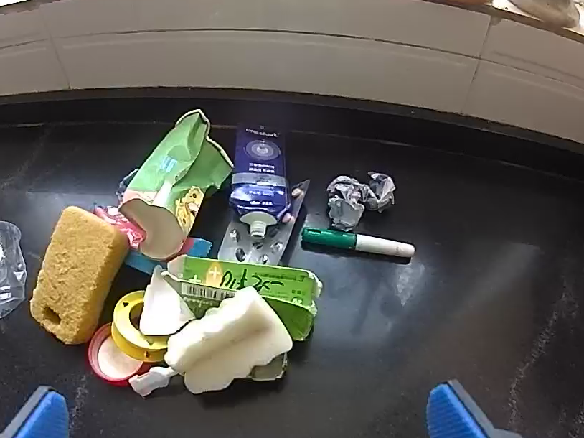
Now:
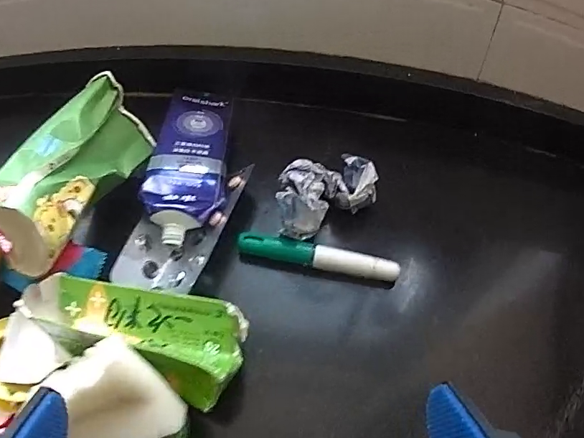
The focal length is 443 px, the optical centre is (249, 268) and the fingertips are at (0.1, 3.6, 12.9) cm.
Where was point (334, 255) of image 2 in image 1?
[370, 241]
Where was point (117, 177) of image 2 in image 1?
[213, 188]
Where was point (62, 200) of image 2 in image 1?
[187, 203]
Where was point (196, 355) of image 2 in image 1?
[292, 303]
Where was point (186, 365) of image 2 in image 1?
[292, 306]
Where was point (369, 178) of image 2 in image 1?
[389, 188]
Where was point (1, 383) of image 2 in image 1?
[144, 336]
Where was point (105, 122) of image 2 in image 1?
[201, 147]
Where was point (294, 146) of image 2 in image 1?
[332, 166]
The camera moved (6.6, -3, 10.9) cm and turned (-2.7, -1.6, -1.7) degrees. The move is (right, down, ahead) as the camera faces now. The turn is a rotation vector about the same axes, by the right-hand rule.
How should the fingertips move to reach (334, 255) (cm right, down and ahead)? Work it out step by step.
Same point in image 1: (370, 241)
Lens distortion: too large to triangulate
Depth ≈ 26.0 cm
Right of the camera = (x - centre x) * depth / focal length = (334 - 249) * 26.0 / 443 = 5.0 cm
Down from the camera = (y - centre y) * depth / focal length = (255 - 268) * 26.0 / 443 = -0.8 cm
From the fingertips = (right, down, depth) - fingertips = (5.0, -0.8, 26.0) - (0.1, 3.6, 12.9) = (4.9, -4.4, 13.1) cm
Between the fingers? no
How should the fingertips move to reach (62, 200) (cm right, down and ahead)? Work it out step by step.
Same point in image 1: (187, 203)
Lens distortion: too large to triangulate
Depth ≈ 22.6 cm
Right of the camera ≈ -10.3 cm
Down from the camera ≈ -3.7 cm
From the fingertips = (right, down, depth) - fingertips = (-10.3, -3.7, 22.6) - (0.1, 3.6, 12.9) = (-10.4, -7.3, 9.7) cm
Between the fingers? no
